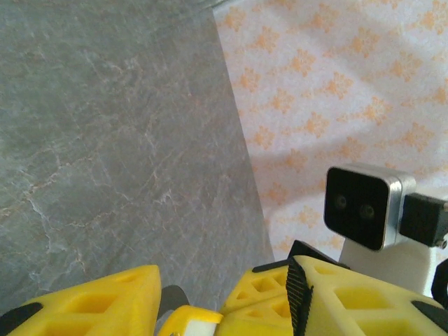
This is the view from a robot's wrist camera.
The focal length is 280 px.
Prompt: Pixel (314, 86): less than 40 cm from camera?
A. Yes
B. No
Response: B

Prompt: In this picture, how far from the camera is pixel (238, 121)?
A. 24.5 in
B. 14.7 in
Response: A

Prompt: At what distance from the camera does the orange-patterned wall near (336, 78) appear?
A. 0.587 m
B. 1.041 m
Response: A

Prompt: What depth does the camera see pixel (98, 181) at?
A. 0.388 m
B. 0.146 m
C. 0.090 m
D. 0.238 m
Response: D

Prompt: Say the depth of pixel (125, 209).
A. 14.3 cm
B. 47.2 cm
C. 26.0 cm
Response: C

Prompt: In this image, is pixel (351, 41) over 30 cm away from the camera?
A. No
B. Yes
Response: B

